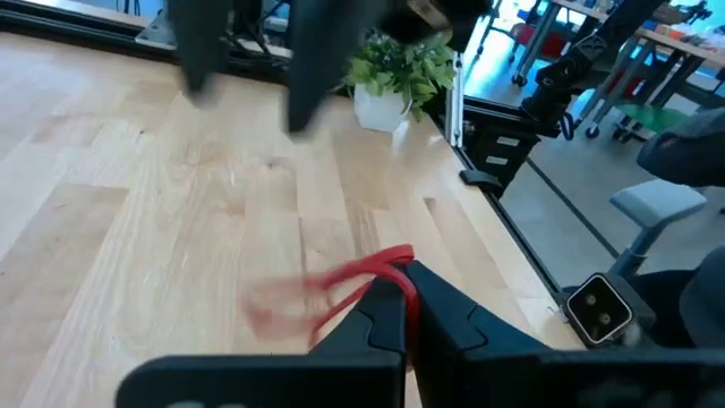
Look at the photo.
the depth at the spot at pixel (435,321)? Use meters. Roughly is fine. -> It's roughly 0.07 meters from the lens.
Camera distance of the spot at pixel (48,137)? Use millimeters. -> Depth: 321 millimeters.
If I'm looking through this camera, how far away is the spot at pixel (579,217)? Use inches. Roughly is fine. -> 92 inches from the camera.
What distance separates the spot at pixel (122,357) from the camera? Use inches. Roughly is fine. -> Depth: 8 inches.
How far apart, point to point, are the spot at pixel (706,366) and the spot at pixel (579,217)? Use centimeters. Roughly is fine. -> They're about 267 centimeters apart.
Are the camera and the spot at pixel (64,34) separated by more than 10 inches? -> yep
